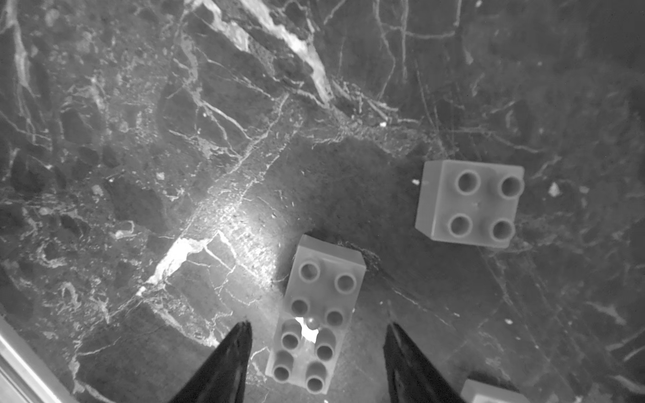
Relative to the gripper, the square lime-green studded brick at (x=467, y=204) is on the right.
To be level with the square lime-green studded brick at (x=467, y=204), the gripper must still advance 21 millimeters.
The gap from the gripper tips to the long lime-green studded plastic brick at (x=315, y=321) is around 9 millimeters.
